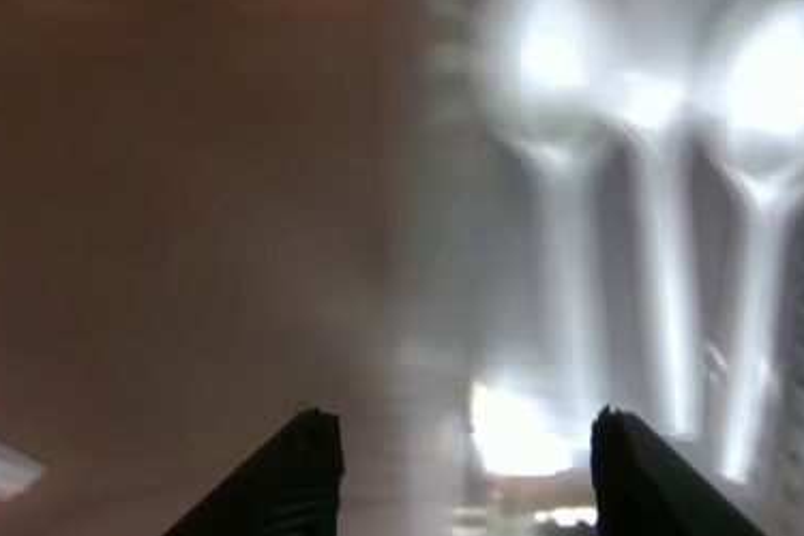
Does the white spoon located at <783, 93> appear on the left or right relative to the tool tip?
right
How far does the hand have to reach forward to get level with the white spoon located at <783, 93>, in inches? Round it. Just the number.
6
